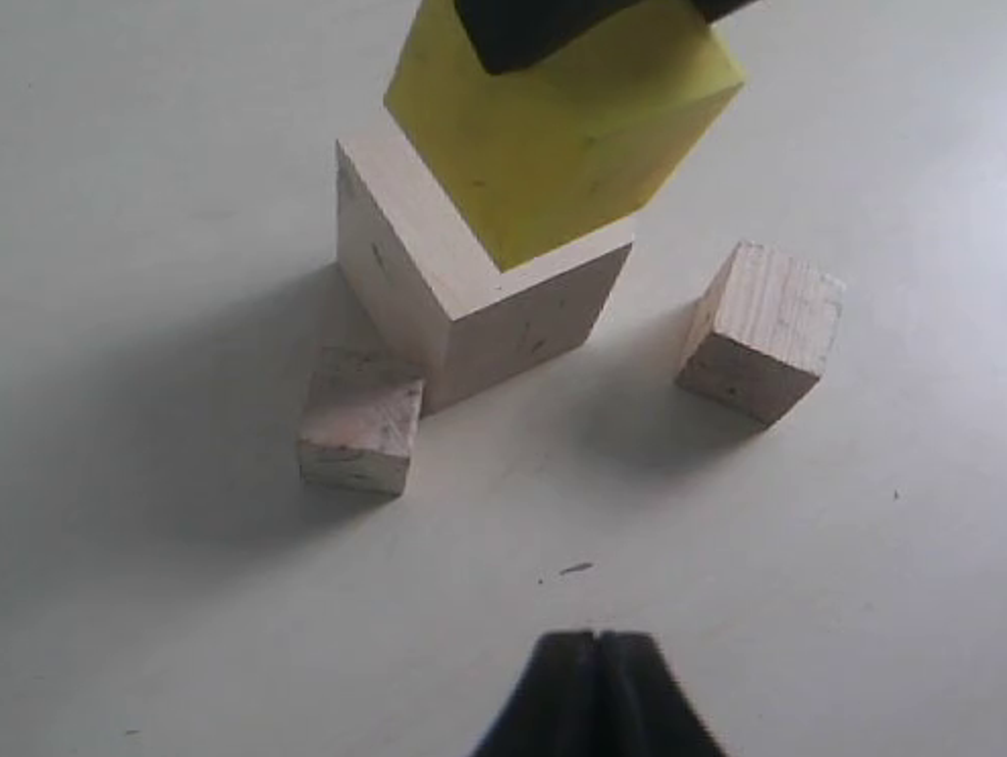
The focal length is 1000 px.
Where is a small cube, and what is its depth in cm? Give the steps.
Location: (765, 323)
Endpoints: (732, 404), (794, 260)
Apparent size = √((794 − 732)² + (404 − 260)²) = 157 px
True size ≈ 6.5 cm
Distance = focal length × true size / apparent size = 1000 × 6.5 / 157 = 41.4 cm
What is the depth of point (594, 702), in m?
0.098
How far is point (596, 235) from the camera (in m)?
0.362
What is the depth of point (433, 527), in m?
0.388
